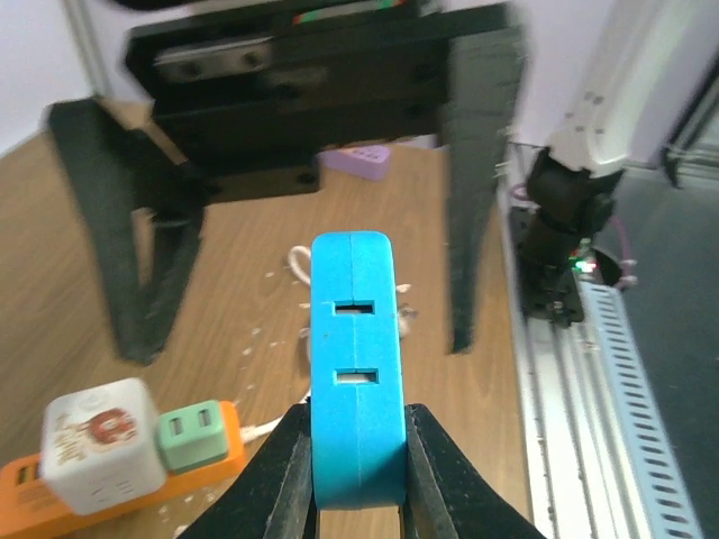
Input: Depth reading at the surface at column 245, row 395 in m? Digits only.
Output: 0.387
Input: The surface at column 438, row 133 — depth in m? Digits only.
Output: 0.160
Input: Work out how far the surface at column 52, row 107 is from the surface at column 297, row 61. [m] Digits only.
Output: 0.074
